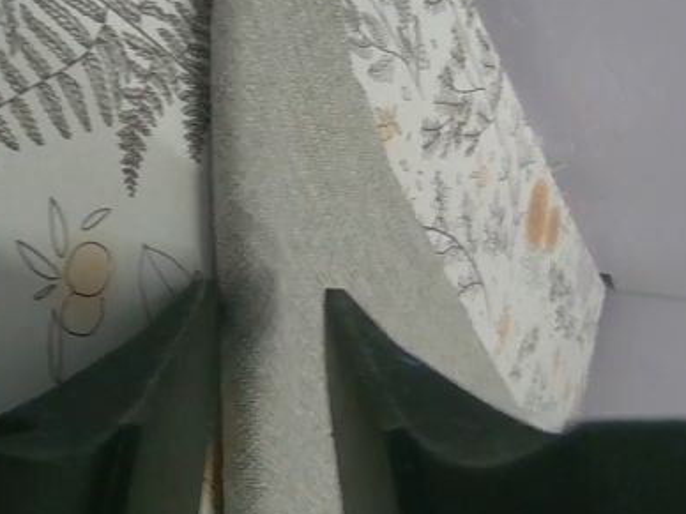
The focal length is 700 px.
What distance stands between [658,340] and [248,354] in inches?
21.88

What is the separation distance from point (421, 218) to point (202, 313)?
0.450 ft

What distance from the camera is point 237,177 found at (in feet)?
0.480

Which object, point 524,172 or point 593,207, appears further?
point 593,207

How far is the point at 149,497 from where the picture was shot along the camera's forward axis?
69mm

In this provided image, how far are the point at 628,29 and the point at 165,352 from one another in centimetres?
25.2

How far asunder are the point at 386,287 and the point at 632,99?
186 mm

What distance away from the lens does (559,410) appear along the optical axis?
50.8 centimetres

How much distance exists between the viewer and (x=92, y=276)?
0.406ft

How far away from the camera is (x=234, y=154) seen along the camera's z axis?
144mm

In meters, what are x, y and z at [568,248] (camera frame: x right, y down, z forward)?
(0.144, -0.006, 0.463)

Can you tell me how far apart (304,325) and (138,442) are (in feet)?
0.360

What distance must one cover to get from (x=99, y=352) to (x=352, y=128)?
9.3 cm

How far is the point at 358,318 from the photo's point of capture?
0.124 m

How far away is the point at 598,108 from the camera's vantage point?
1.147 ft

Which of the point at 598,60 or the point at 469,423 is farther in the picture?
the point at 598,60

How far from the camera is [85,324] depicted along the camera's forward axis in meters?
0.124

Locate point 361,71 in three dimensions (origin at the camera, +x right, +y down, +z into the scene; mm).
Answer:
(5, -53, 198)

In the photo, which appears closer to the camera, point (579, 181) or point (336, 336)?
point (336, 336)

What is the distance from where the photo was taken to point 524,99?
342 millimetres

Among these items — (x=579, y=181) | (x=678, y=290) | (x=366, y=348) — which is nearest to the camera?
(x=366, y=348)

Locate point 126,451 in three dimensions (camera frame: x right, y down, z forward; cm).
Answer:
(-2.0, 1.8, 6.4)

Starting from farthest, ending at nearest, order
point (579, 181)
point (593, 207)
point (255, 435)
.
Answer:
point (593, 207)
point (579, 181)
point (255, 435)
